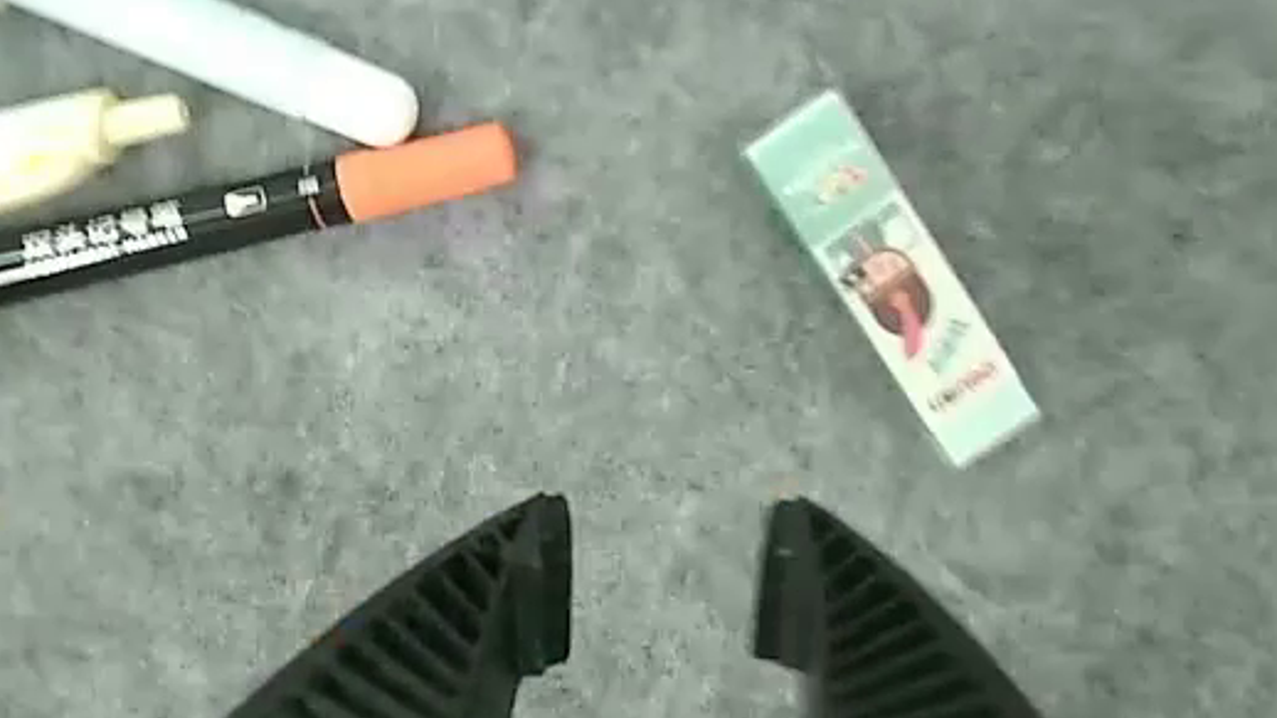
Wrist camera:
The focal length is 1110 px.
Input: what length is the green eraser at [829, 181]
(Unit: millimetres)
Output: close to 58 mm
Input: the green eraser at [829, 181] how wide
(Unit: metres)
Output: Something like 0.016 m.
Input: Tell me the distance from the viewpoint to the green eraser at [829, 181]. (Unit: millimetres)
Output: 161 mm.
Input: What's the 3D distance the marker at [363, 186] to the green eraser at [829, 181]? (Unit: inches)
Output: Best guess: 2.7 in.
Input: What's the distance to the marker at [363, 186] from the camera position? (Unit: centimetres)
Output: 16.2 cm, roughly.
